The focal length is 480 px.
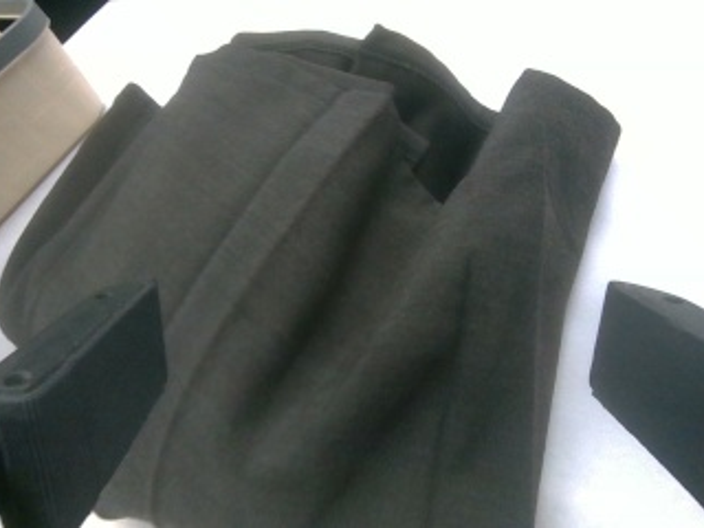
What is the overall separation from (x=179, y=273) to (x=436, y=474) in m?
0.108

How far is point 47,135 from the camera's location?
1.179 feet

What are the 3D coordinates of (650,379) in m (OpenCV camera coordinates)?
(0.049, 0.019, 0.080)

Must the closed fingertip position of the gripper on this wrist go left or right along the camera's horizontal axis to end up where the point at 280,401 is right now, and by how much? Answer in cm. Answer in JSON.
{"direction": "left", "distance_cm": 2.5}

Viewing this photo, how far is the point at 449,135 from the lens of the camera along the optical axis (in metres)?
0.226

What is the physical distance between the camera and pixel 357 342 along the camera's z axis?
16.0cm

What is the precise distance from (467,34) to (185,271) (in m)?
0.247

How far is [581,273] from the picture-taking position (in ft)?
0.657

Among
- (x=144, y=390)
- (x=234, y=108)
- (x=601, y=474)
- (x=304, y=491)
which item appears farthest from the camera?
(x=234, y=108)

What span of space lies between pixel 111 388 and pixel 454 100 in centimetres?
20.2

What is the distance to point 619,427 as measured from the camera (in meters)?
0.165

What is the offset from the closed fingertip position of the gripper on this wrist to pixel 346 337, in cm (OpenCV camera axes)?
(-0.6, 1.8, 4.7)

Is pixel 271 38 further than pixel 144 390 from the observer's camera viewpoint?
Yes

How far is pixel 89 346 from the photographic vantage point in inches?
2.64

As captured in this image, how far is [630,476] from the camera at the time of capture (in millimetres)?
157

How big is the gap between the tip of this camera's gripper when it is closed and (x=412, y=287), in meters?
0.036

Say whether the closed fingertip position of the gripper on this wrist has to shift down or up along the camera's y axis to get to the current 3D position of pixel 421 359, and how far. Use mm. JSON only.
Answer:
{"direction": "down", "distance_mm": 21}

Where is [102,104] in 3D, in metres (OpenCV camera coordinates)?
(-0.213, -0.136, 0.396)

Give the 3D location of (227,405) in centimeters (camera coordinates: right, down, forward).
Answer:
(-3.6, 4.1, 13.7)

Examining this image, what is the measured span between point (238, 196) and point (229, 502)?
101 mm

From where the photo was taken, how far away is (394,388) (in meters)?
0.138

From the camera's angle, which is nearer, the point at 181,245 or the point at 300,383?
the point at 300,383

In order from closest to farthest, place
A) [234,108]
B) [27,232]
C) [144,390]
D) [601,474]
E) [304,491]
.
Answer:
[144,390], [304,491], [601,474], [234,108], [27,232]

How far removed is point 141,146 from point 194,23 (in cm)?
27.9

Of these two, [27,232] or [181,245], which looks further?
[27,232]

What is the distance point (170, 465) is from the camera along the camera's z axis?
0.142m

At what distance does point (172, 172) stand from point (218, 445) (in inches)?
4.40
